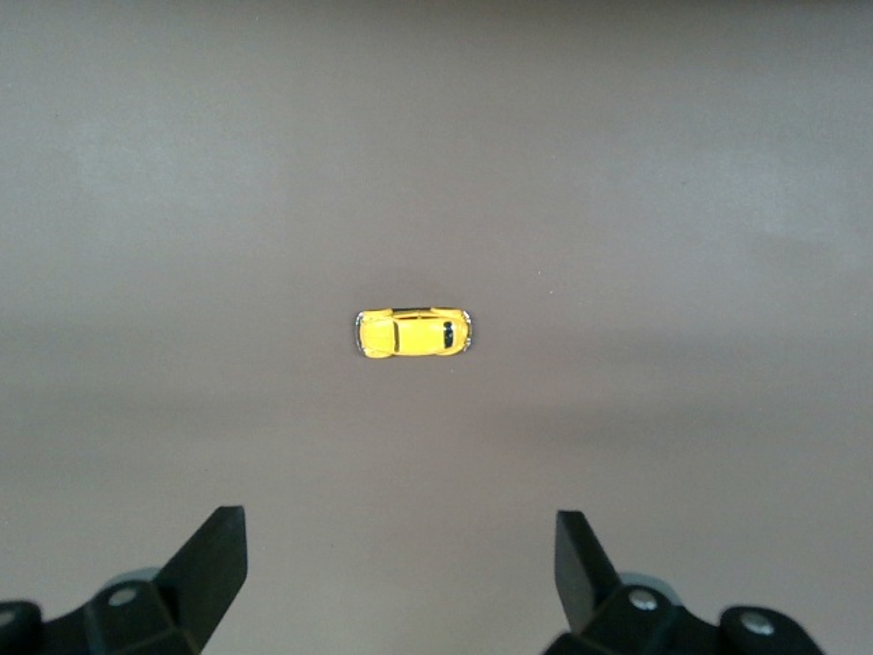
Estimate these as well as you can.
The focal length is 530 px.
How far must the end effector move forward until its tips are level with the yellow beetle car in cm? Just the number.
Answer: 34
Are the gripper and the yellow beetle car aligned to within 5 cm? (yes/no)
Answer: yes
